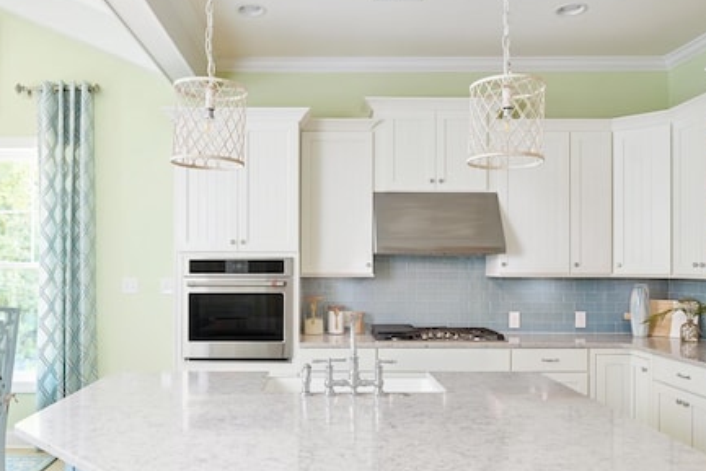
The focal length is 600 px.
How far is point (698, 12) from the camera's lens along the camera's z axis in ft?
12.7

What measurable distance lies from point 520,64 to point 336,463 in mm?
3839

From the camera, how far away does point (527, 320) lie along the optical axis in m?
4.50

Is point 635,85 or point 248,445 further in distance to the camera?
point 635,85

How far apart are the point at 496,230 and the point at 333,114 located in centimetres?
145

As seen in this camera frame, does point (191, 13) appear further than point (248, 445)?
Yes

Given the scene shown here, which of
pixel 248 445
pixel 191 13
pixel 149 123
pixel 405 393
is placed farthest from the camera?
pixel 149 123

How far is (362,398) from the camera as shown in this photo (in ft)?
7.24

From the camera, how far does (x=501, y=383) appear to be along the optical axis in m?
2.48

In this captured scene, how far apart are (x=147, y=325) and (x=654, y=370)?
3.38 metres

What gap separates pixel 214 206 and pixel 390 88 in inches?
63.3

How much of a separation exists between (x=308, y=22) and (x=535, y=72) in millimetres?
1817

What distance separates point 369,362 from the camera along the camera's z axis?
12.4 feet

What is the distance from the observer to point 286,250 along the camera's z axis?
394 cm

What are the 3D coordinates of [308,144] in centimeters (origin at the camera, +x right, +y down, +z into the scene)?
(-31, -62, 415)

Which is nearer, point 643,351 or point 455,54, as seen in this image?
point 643,351

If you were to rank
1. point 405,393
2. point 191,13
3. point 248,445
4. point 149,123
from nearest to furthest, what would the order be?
point 248,445
point 405,393
point 191,13
point 149,123

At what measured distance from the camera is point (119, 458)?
57.6 inches

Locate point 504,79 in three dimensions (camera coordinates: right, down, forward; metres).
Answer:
(0.45, -0.47, 1.88)

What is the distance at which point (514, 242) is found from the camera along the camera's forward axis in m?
4.25

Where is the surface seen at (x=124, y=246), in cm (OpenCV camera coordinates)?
(-170, 9, 436)

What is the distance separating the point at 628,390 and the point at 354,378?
7.90 ft

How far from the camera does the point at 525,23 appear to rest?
3966 millimetres
